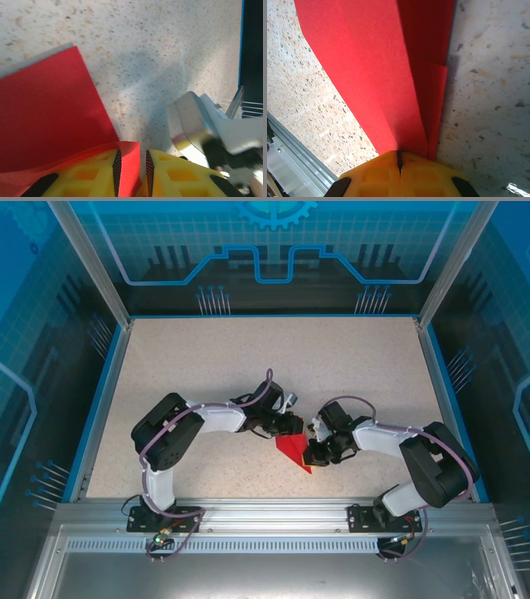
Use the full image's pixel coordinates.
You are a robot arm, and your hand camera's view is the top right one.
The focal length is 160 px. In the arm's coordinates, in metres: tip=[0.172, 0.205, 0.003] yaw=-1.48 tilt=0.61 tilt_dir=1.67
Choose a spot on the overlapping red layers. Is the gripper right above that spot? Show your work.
Overlapping red layers: pixel (370, 61)
Spot straight below the gripper: (402, 158)
Offset right in the image ≈ -0.014 m
Offset up in the image ≈ 0.056 m
Image right, in the arm's axes = (cos(yaw), sin(yaw)) = (cos(-1.48), sin(-1.48)) = (0.091, -0.996)
Image up, in the arm's axes = (-sin(yaw), cos(yaw)) = (0.996, 0.091)
Move = offset right × image right + offset up × image up = -0.014 × (0.091, -0.996) + 0.056 × (0.996, 0.091) = (0.055, 0.019) m
Target = tip + move = (0.172, 0.205) + (0.055, 0.019) = (0.227, 0.224) m
Length of the move = √(0.055² + 0.019²) = 0.058 m
Lined up (within 0.02 m)? 0.058 ≥ 0.02, so no
